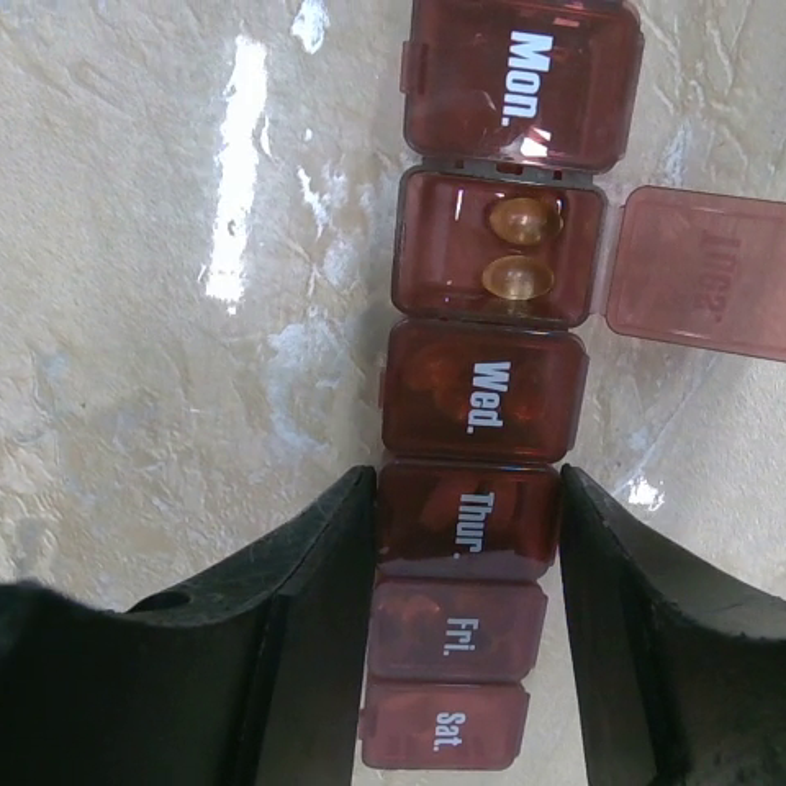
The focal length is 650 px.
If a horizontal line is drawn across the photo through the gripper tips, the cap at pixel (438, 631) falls below it.
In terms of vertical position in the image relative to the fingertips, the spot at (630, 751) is further down.
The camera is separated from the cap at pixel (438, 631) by 14.1cm.
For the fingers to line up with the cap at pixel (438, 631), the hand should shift 0.7cm to the left.
